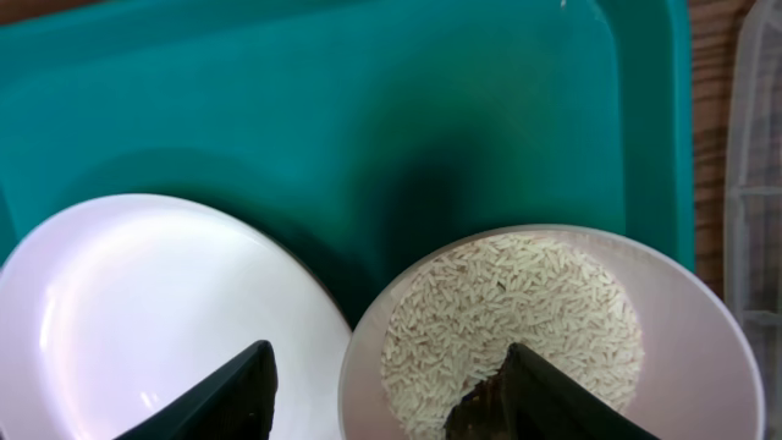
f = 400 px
to reach the bowl at column 697, row 402 do the jaws go right?

yes

Determine the axial distance between the fingertips and the bowl at column 697, row 402.

roughly 1.8 centimetres

